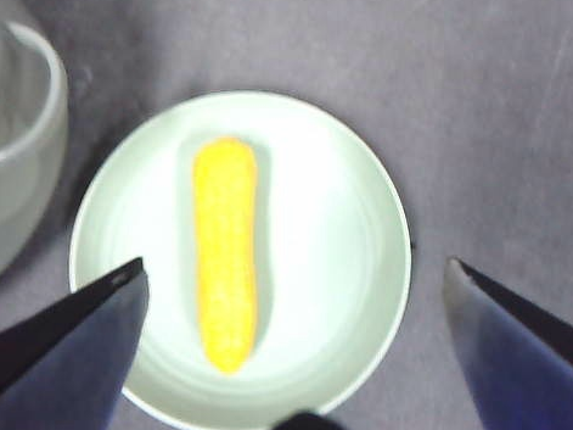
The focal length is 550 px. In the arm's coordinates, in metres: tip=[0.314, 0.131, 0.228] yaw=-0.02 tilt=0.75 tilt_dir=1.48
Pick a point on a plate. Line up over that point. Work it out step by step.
Plate: at (330, 239)
Spot straight below the gripper: (272, 336)
Offset right in the image ≈ 0.036 m
Offset up in the image ≈ 0.060 m
Image right, in the arm's axes = (cos(yaw), sin(yaw)) = (cos(-0.02), sin(-0.02)) = (1.000, -0.020)
Image up, in the arm's axes = (-sin(yaw), cos(yaw)) = (0.020, 1.000)
Move = offset right * image right + offset up * image up = 0.036 * (1.000, -0.020) + 0.060 * (0.020, 1.000) = (0.037, 0.059) m
New position = tip + move = (0.314, 0.131) + (0.037, 0.059) = (0.351, 0.190) m
Length of the move = sqrt(0.037^2 + 0.059^2) = 0.070 m
Lined up already (within 0.02 m)? 0.070 >= 0.02, so no
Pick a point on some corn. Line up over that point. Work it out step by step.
Corn: at (224, 166)
Spot straight below the gripper: (272, 336)
Offset right in the image ≈ -0.032 m
Offset up in the image ≈ 0.093 m
Image right, in the arm's axes = (cos(yaw), sin(yaw)) = (cos(-0.02), sin(-0.02)) = (1.000, -0.020)
Image up, in the arm's axes = (-sin(yaw), cos(yaw)) = (0.020, 1.000)
Move = offset right * image right + offset up * image up = -0.032 * (1.000, -0.020) + 0.093 * (0.020, 1.000) = (-0.030, 0.094) m
New position = tip + move = (0.314, 0.131) + (-0.030, 0.094) = (0.284, 0.225) m
Length of the move = sqrt((-0.030)^2 + 0.094^2) = 0.099 m
Lined up already (within 0.02 m)? 0.099 >= 0.02, so no
